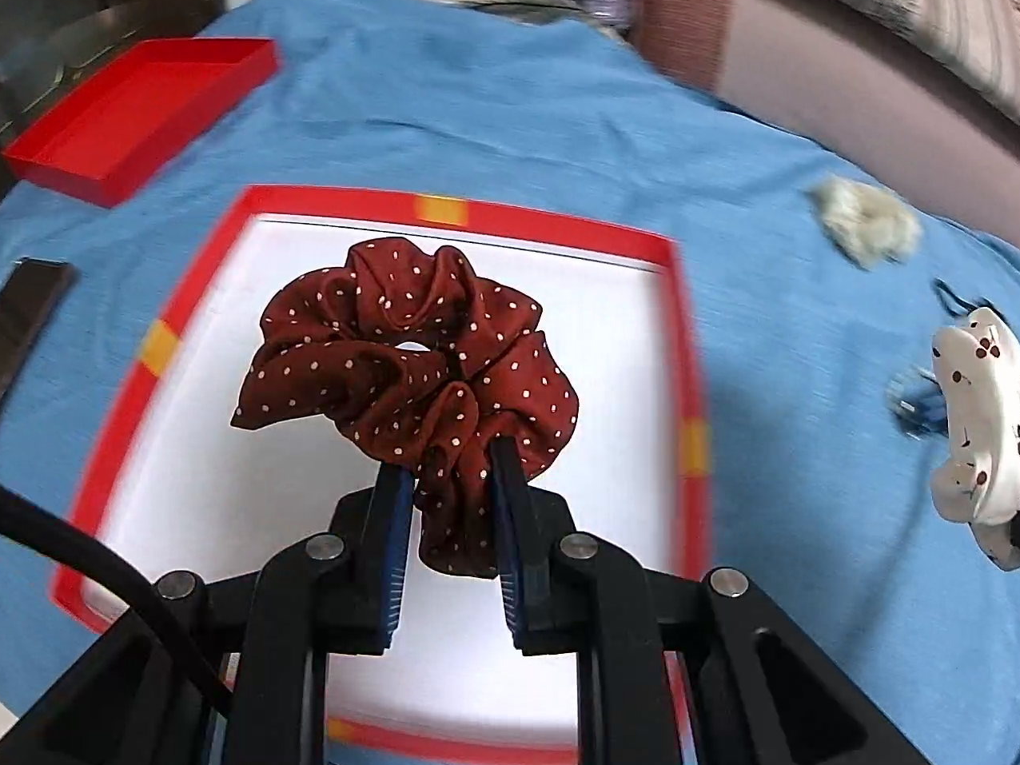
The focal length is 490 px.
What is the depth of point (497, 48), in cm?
43.4
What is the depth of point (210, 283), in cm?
25.7
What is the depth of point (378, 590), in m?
0.069
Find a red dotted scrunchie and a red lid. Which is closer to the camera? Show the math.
Red dotted scrunchie: at (408, 362), depth ≈ 11.1 cm
Red lid: at (136, 117), depth ≈ 39.3 cm
Comparison: 11.1 < 39.3
Closer: red dotted scrunchie
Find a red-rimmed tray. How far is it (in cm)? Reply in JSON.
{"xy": [687, 349], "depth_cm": 22.4}
